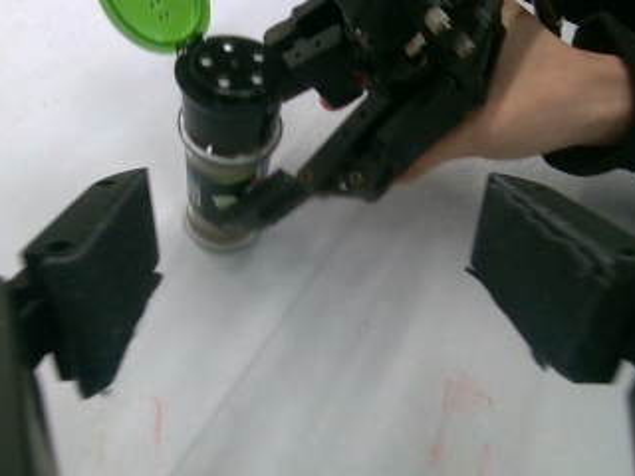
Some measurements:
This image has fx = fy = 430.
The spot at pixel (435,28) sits 5.6 inches from the camera.
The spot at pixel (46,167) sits 9.1 inches from the camera.
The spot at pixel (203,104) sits 5.6 inches from the camera.
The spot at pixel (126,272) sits 3.4 inches from the camera.
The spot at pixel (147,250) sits 3.7 inches from the camera.
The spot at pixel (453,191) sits 11.4 inches from the camera.
